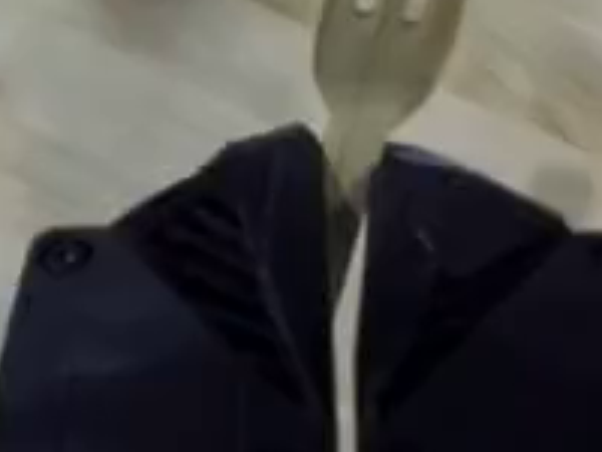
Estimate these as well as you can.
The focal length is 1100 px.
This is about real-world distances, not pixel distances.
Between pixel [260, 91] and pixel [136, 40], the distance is 0.06 m.
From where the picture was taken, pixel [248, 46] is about 0.48 m away.
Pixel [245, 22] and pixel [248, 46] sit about 0.01 m from each other.
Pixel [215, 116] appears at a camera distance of 0.48 m.
